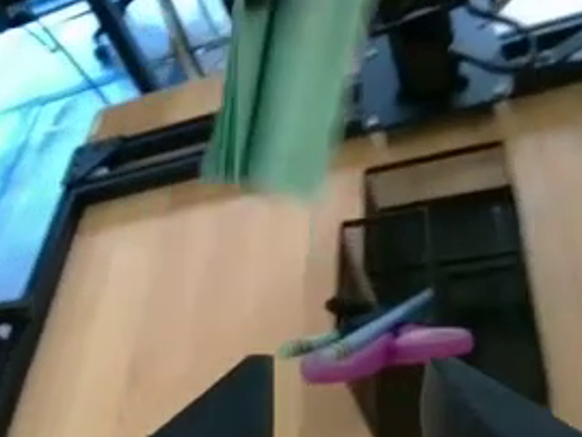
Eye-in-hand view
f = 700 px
[INFO] the spot at x=332, y=104 distance from lens: 22 cm
[INFO] camera depth of the spot at x=143, y=420: 50 cm
[INFO] the spot at x=349, y=180 depth (from camera): 60 cm
[INFO] the spot at x=308, y=301-the spot at x=83, y=107 closer to camera: the spot at x=308, y=301
[INFO] the spot at x=500, y=360 depth (from camera): 41 cm
[INFO] 3D dist the spot at x=349, y=180 to the spot at x=308, y=301: 13 cm
[INFO] camera-to-spot at x=580, y=31 distance: 61 cm
[INFO] range the spot at x=332, y=104 to the spot at x=580, y=31: 47 cm
